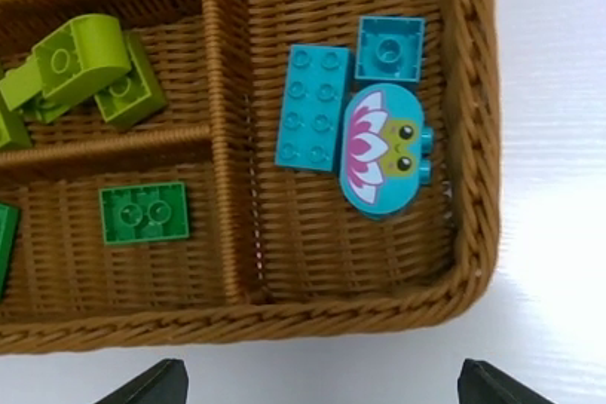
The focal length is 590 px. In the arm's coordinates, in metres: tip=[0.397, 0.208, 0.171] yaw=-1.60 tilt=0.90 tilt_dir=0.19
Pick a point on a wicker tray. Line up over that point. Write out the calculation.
Wicker tray: pixel (477, 104)
Where the gripper would land: (393, 337)
Error right in the picture ≈ 0.038 m
Error up in the picture ≈ 0.103 m
Picture right, in the arm's axes = (cos(yaw), sin(yaw)) = (cos(-1.60), sin(-1.60)) = (-0.029, -1.000)
Picture up, in the arm's axes = (-sin(yaw), cos(yaw)) = (1.000, -0.029)
Move = error right × picture right + error up × picture up = 0.038 × (-0.029, -1.000) + 0.103 × (1.000, -0.029) = (0.102, -0.041) m
Goal = tip + move = (0.397, 0.208) + (0.102, -0.041) = (0.499, 0.167) m
Distance to move = √(0.102² + (-0.041)²) = 0.110 m
Lined up already (within 0.02 m)? 0.110 ≥ 0.02, so no
